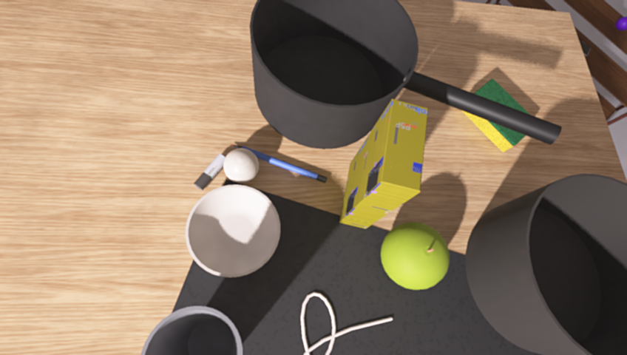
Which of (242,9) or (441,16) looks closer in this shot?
(242,9)

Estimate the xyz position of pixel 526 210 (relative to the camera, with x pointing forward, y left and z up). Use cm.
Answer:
(36.8, -22.8, -3.5)

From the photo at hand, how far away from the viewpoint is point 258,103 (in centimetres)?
47.3

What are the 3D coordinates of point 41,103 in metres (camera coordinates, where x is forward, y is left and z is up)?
(0.440, 0.348, 0.095)

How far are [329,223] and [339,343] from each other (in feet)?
0.46

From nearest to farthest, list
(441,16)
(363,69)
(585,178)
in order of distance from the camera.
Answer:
(585,178), (363,69), (441,16)

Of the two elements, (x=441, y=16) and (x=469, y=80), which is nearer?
(x=469, y=80)

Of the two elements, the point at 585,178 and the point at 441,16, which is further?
the point at 441,16

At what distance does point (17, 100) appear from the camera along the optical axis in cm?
43.7

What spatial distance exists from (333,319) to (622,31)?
6.530 feet

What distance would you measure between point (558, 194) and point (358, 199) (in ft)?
0.91

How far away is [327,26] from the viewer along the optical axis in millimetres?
516

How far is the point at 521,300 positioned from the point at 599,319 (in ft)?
0.61

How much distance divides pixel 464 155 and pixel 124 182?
0.46m

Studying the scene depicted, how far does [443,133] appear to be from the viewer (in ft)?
1.68

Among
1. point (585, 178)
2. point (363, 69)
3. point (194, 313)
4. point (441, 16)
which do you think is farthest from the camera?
point (441, 16)

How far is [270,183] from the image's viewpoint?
1.471 feet

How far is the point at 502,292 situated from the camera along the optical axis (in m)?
0.38

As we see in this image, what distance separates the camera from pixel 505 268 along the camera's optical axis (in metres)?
0.37

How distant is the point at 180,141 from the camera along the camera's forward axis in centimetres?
45.0

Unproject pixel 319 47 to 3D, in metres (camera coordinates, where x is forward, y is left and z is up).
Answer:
(0.527, -0.009, 0.199)

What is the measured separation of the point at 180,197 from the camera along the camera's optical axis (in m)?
0.43

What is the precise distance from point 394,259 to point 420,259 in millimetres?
28
